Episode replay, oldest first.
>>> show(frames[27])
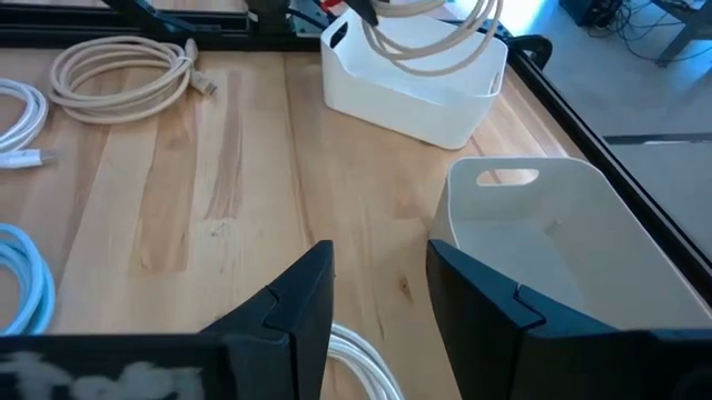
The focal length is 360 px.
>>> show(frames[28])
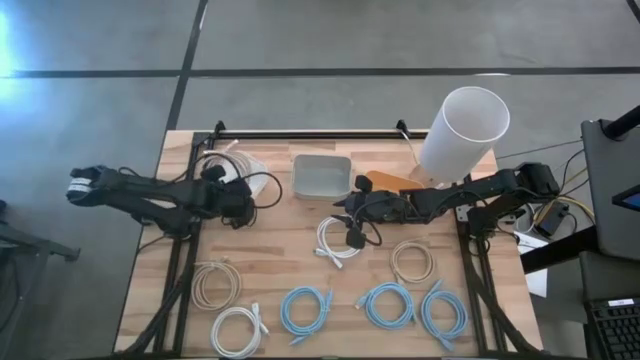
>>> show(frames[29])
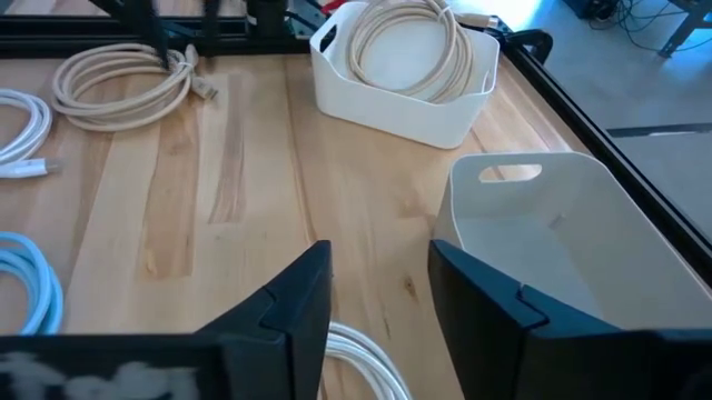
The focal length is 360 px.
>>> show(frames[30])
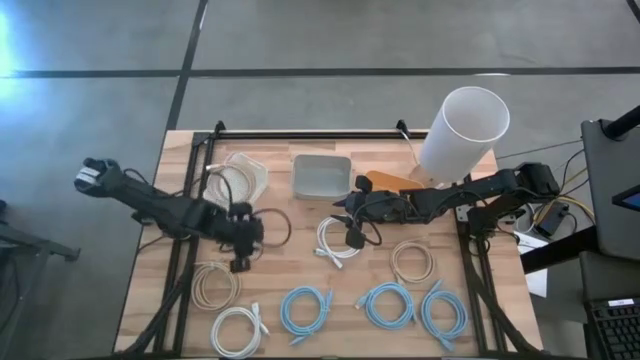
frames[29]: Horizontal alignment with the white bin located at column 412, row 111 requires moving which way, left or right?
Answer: right
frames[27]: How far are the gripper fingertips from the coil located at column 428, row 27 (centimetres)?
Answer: 42.2
